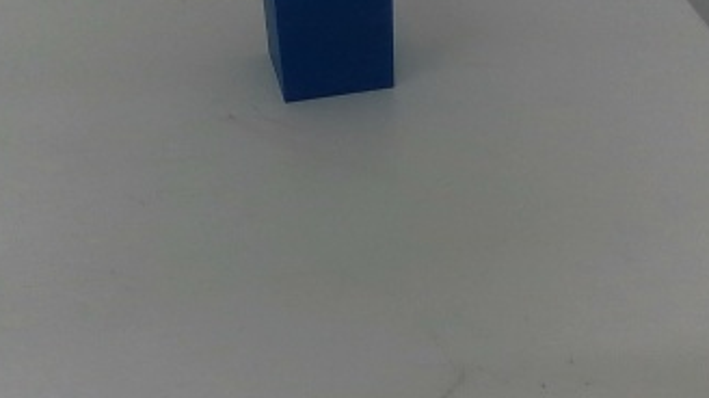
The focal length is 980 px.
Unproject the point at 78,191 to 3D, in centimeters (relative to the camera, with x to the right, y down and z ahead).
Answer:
(-11.2, -0.3, 39.8)

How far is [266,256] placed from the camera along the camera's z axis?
1.176 feet

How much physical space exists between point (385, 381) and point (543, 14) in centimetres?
27.3

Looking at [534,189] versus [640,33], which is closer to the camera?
[534,189]

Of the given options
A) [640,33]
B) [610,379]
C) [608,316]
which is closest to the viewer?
[610,379]

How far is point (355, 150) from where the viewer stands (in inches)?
16.28

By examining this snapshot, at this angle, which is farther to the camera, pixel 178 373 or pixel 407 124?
pixel 407 124

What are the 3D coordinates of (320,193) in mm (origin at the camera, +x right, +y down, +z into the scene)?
(-13, -2, 390)

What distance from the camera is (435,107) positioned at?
440mm

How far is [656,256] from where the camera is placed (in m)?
0.348

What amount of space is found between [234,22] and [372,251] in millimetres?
208

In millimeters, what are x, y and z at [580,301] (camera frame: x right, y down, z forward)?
(76, 35, 331)

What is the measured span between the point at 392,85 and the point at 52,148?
0.155m

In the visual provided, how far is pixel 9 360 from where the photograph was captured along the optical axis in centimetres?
32.0

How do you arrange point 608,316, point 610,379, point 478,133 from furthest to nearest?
1. point 478,133
2. point 608,316
3. point 610,379

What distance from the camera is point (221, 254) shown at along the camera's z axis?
1.184ft

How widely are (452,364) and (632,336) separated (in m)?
0.059

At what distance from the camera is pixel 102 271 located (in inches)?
14.00

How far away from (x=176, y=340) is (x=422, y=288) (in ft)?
0.282

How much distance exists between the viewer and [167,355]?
31.9 centimetres

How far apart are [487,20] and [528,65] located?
0.052m

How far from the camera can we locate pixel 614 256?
0.349 meters
